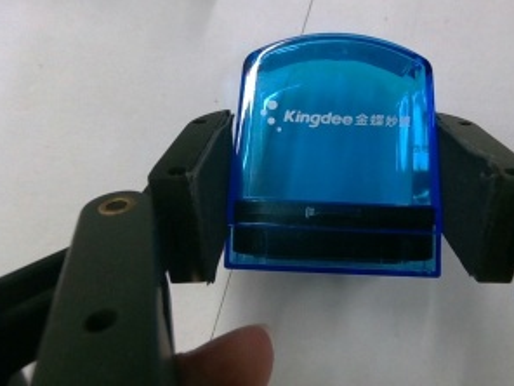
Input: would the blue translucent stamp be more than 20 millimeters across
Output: Yes.
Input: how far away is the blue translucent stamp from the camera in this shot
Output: 92 millimeters.
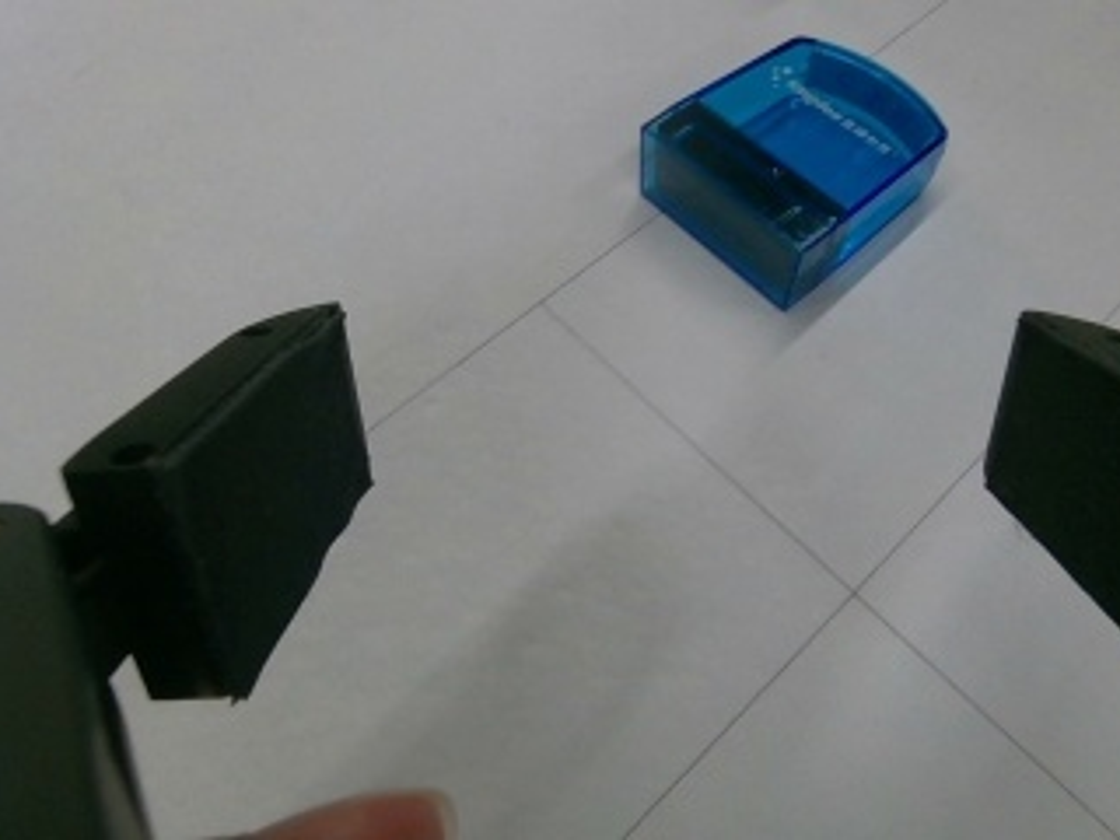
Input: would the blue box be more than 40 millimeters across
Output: Yes.
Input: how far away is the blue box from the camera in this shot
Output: 174 millimeters.
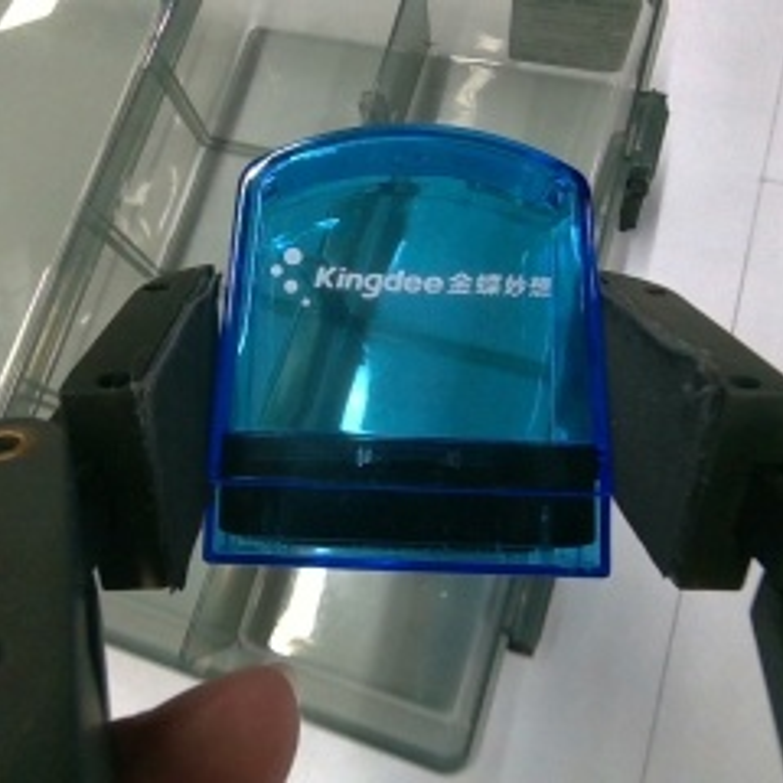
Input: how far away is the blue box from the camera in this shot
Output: 90 millimeters.
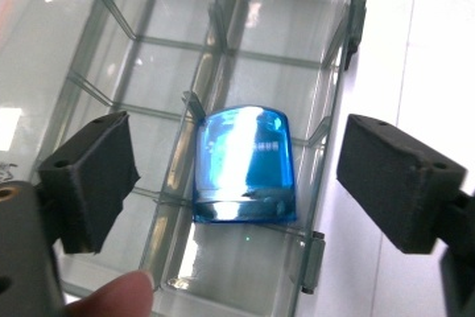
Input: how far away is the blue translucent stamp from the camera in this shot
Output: 148 millimeters.
